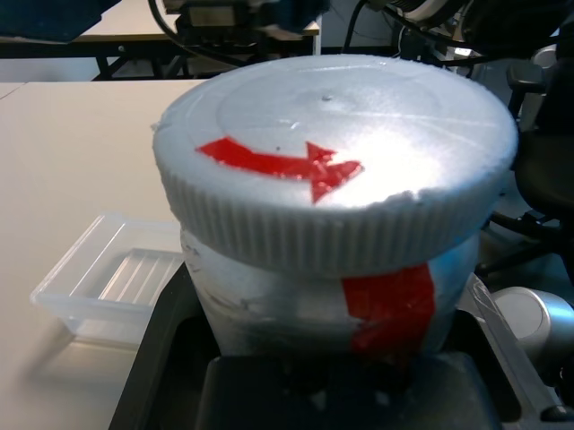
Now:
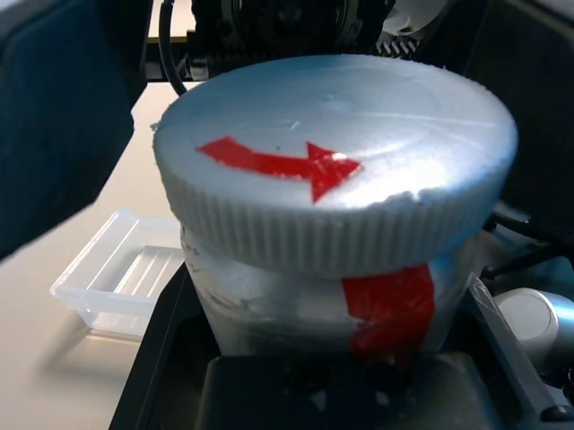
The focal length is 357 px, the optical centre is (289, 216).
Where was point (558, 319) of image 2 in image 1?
[550, 317]
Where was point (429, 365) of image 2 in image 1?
on the gripper
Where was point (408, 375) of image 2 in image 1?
on the gripper
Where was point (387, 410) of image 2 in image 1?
on the gripper
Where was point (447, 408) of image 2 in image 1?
on the gripper
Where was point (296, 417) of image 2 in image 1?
on the gripper
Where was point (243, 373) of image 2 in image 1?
on the gripper
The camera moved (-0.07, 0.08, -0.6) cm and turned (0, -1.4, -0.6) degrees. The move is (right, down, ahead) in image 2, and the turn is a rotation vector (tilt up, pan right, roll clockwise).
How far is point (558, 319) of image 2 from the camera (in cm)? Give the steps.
In image 1: (550, 317)
Lens distortion: small
Corrected for the turn = (550, 317) rotated by (0, 1.4, 0.6) degrees = (563, 322)
Disparity in x = 563 - 558 = 5 px, too small to triangulate
Depth ≈ 30.7 cm
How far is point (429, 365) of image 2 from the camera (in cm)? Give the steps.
In image 1: it moves with the camera, so can't triangulate
Depth ≈ 6.1 cm
